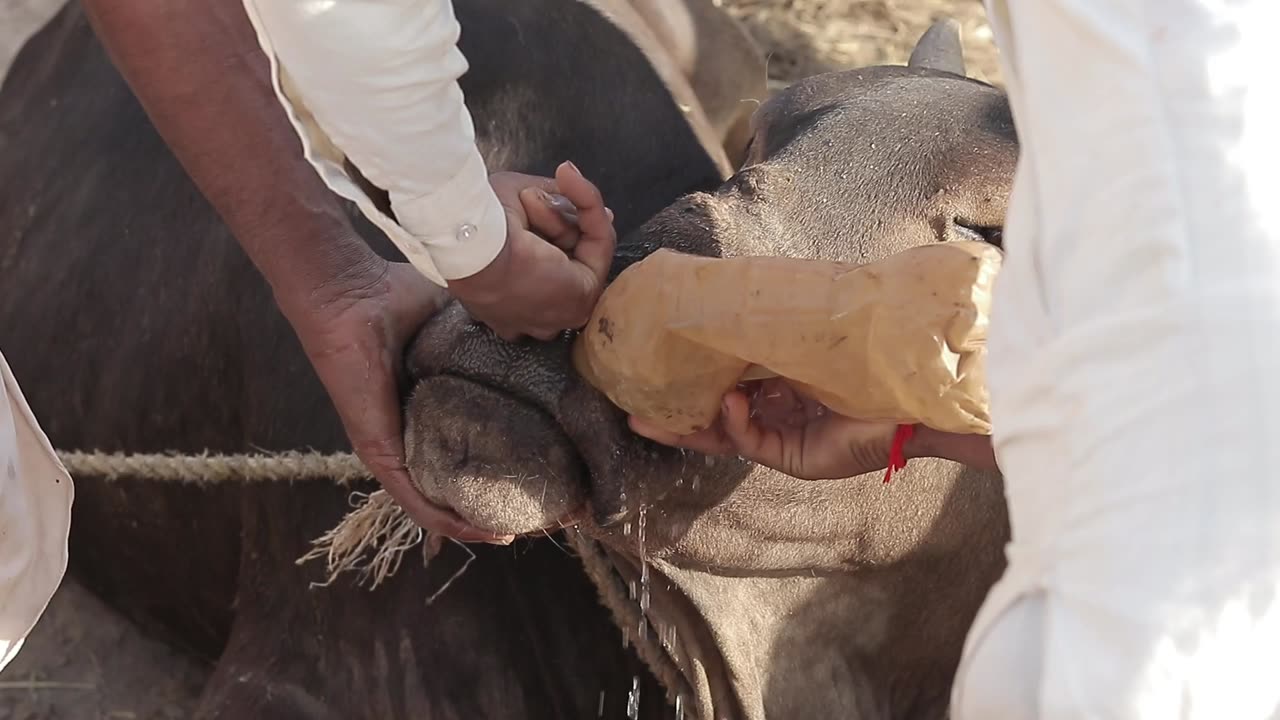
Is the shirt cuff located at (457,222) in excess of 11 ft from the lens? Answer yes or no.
no
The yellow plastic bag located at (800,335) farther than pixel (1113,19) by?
about 1.1 ft
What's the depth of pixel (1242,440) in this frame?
about 3.3 ft
